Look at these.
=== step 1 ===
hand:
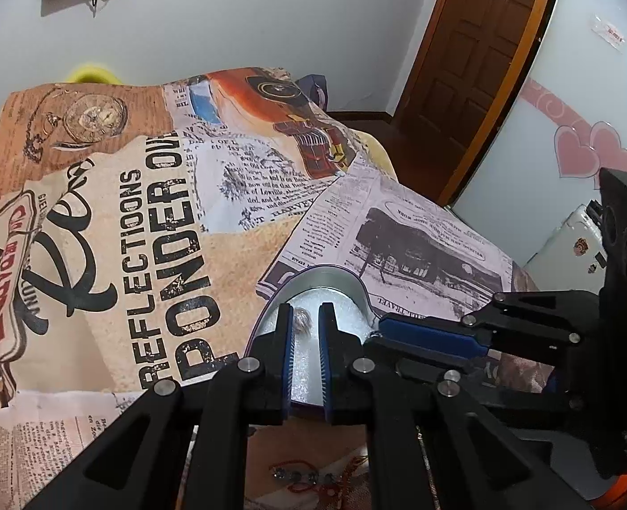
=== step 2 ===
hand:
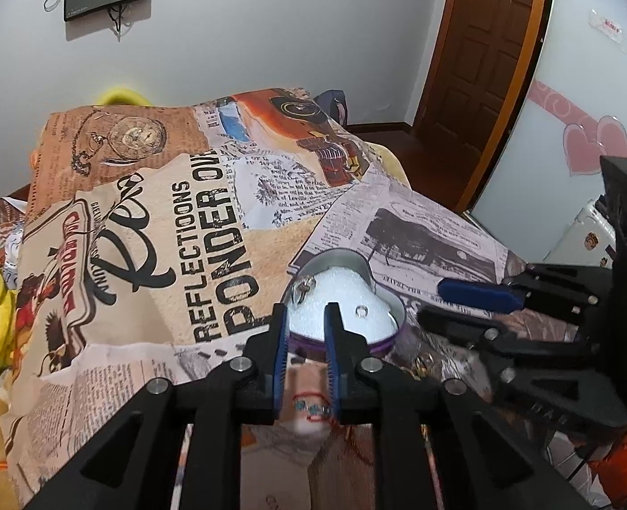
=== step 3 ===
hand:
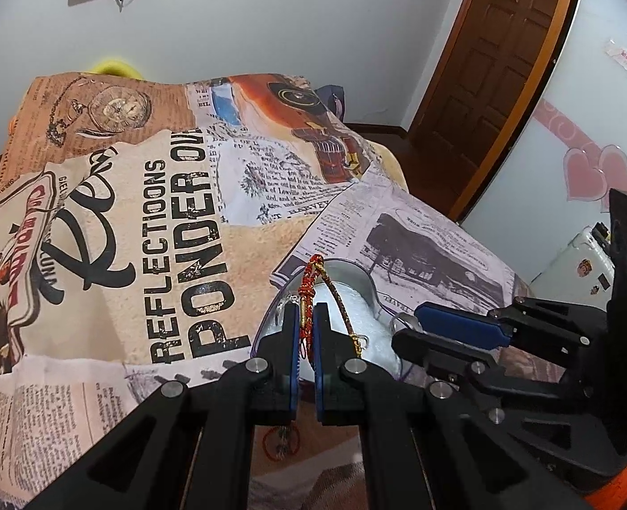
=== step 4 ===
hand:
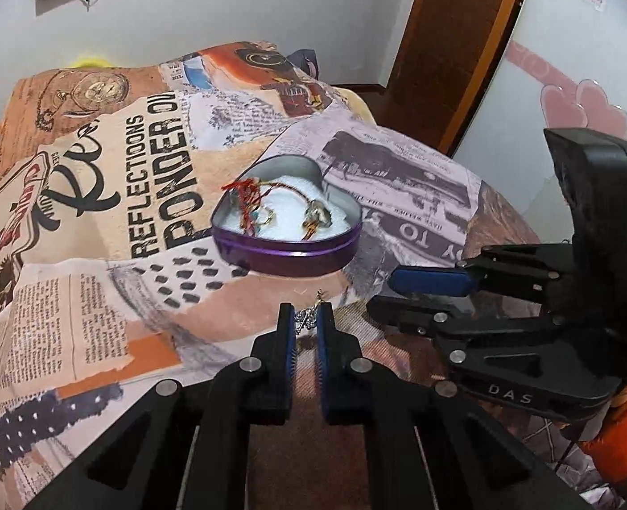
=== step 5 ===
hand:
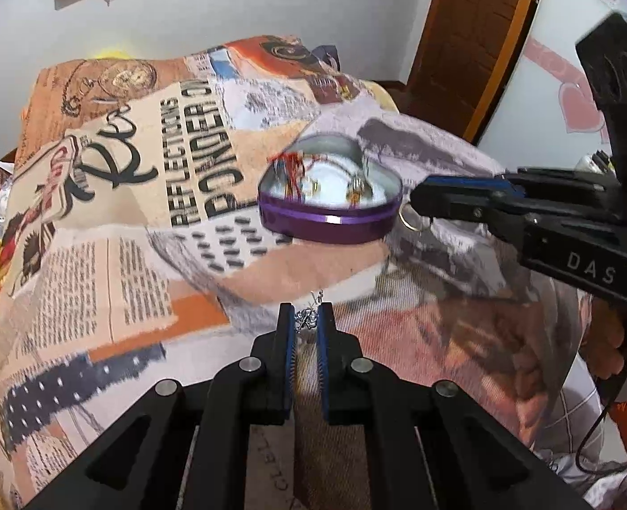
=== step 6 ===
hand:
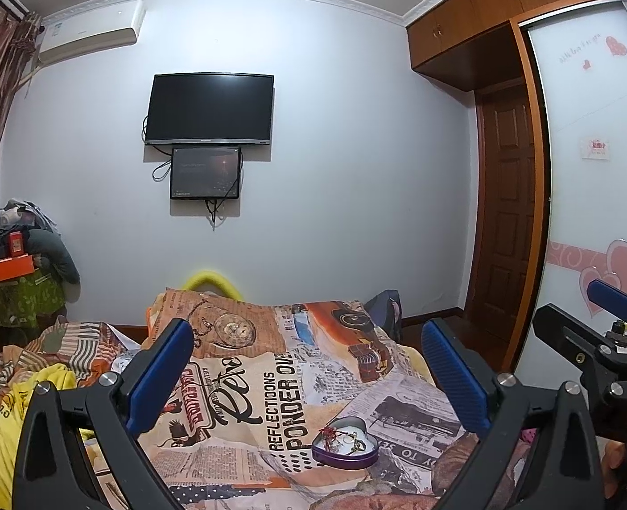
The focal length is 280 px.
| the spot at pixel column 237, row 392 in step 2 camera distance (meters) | 0.070 |
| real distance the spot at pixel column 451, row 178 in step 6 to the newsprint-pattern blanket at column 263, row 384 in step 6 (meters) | 2.103 |
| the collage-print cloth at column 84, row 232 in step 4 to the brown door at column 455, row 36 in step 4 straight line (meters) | 2.100 |
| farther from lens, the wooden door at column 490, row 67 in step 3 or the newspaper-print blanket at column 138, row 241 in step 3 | wooden door |
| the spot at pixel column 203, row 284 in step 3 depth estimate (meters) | 0.200 |
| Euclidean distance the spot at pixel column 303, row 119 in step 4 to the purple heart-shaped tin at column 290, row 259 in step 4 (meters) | 0.252 |
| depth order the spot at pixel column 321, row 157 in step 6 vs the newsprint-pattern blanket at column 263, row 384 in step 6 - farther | spot at pixel column 321, row 157 in step 6 |
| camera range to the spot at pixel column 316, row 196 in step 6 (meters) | 1.660 |
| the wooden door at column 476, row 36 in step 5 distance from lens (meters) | 1.118 |
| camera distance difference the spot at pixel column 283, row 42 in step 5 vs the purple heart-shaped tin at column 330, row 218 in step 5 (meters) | 0.427 |
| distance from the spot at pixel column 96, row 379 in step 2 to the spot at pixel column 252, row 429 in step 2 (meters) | 0.116 |
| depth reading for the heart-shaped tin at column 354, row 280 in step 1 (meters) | 0.183 |
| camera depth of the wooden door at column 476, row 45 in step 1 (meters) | 1.137 |
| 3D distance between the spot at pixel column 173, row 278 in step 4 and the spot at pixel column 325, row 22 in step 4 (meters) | 1.808 |
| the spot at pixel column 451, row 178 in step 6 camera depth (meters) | 1.975 |
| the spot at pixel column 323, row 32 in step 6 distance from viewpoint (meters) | 1.444 |
